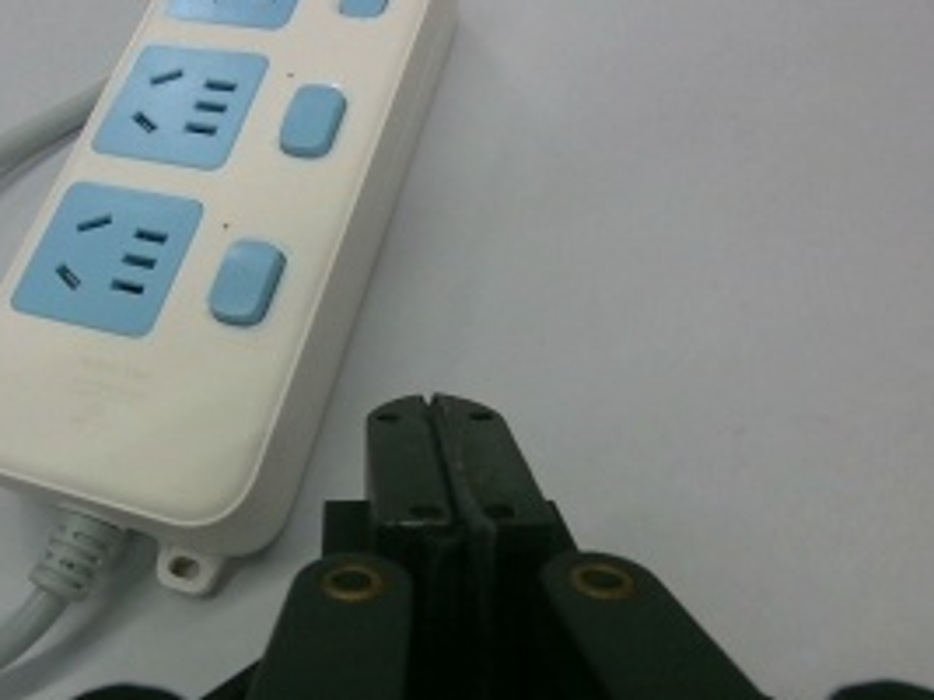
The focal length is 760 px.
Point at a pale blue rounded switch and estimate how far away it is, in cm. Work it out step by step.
Location: (246, 281)
Edges: (229, 325), (262, 244)
Span in the image = sqrt((262 - 229)^2 + (325 - 244)^2) = 87 px
Actual span ≈ 1.8 cm
Depth = focal length * actual span / span in the image = 760 * 1.8 / 87 = 15.7 cm
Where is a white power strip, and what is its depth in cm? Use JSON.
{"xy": [138, 393], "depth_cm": 14.7}
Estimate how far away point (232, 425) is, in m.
0.143
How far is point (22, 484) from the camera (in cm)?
14.7
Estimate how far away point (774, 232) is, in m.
0.175
